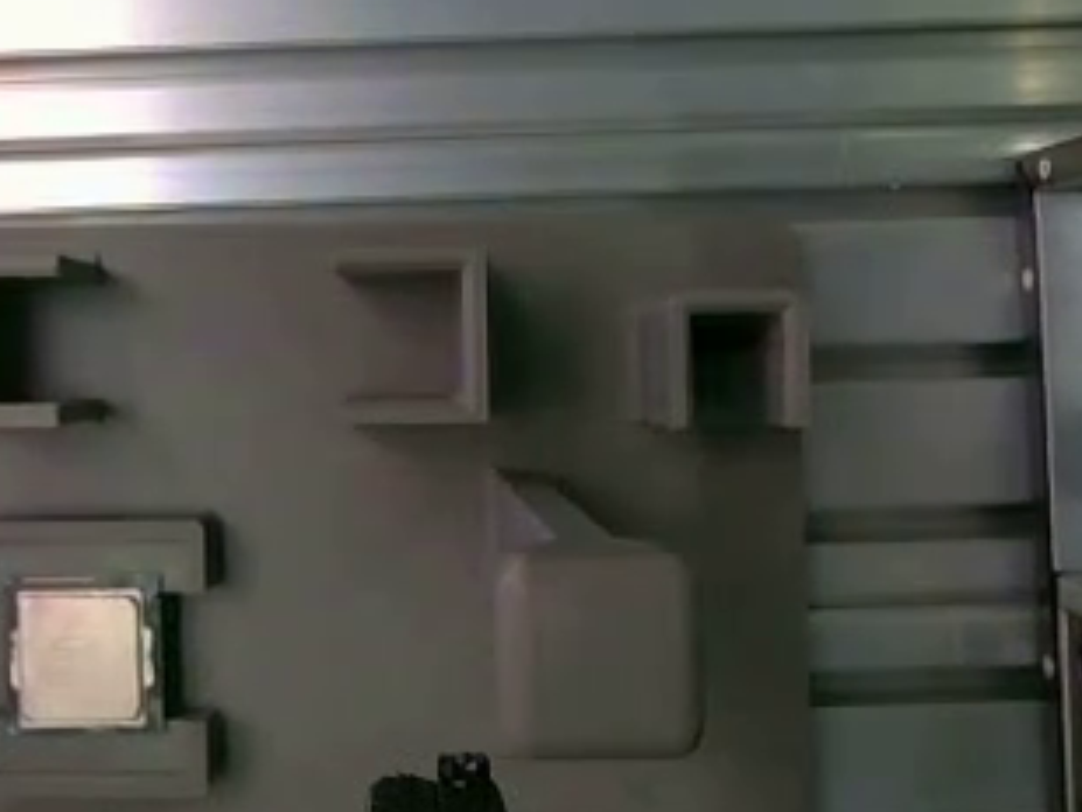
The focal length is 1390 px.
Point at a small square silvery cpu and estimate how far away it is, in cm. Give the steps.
Location: (85, 642)
Opposite edges: (12, 658), (159, 658)
Size in the image = 159 - 12 = 147 px
True size ≈ 3.5 cm
Depth = focal length * true size / size in the image = 1390 * 3.5 / 147 = 33.1 cm
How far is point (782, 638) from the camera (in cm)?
33.5
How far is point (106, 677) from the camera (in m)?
0.326
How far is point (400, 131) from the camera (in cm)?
34.9
